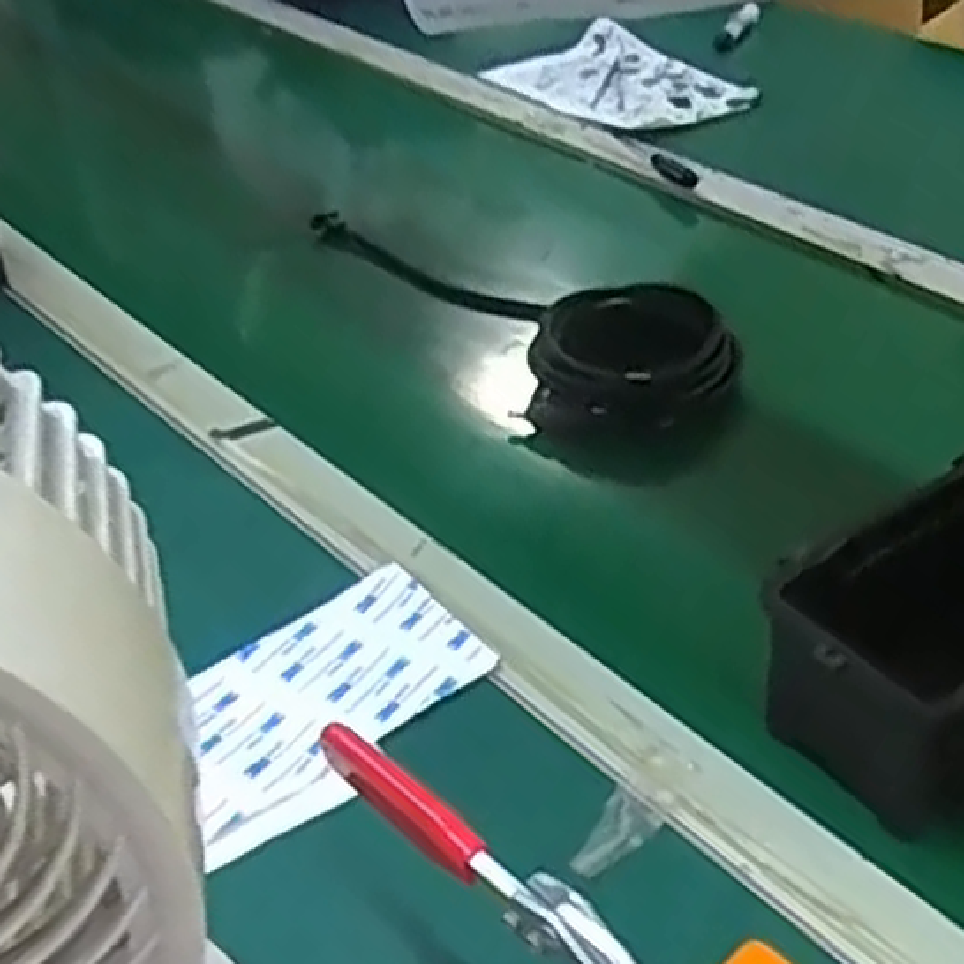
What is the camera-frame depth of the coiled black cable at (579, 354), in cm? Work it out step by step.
Edges: (324, 244), (732, 333)
True span across the line of sight ≈ 28.9 cm
Apparent span = √((732 - 324)² + (333 - 244)²) = 418 px
Focal length ≈ 1310 px
Depth = focal length · true span / apparent span = 1310 · 28.9 / 418 = 90.6 cm
